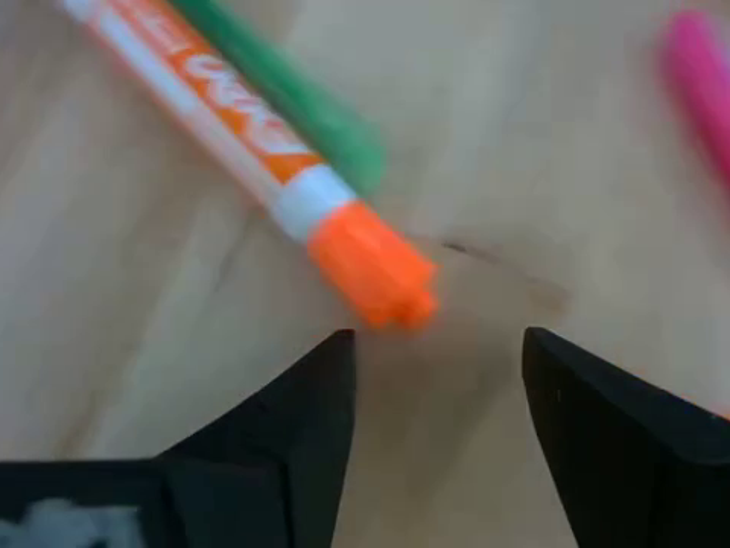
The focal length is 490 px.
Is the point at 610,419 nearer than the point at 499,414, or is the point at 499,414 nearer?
the point at 610,419

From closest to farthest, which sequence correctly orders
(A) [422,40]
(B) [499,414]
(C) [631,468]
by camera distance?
(C) [631,468] → (B) [499,414] → (A) [422,40]

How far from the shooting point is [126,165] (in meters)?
0.119

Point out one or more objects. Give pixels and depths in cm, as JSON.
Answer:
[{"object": "green marker", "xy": [291, 99], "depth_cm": 12.2}, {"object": "orange-capped marker", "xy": [247, 152], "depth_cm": 9.9}]

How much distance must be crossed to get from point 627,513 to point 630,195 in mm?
79

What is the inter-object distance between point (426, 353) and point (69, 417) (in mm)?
75

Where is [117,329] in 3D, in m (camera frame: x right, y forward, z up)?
(-0.053, 0.111, -0.012)

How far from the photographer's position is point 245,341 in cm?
11.0

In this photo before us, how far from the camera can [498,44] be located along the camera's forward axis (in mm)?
127

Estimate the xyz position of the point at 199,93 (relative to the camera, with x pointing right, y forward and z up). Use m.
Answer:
(-0.033, 0.102, 0.037)

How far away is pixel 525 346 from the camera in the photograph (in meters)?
0.105

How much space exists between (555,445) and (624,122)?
0.277 ft

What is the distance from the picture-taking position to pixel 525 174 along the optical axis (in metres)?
0.119

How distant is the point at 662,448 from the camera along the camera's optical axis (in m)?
0.059

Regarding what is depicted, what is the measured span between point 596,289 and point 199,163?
98 mm

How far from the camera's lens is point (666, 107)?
123 millimetres

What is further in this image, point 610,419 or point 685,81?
point 685,81

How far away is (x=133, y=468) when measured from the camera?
0.036m
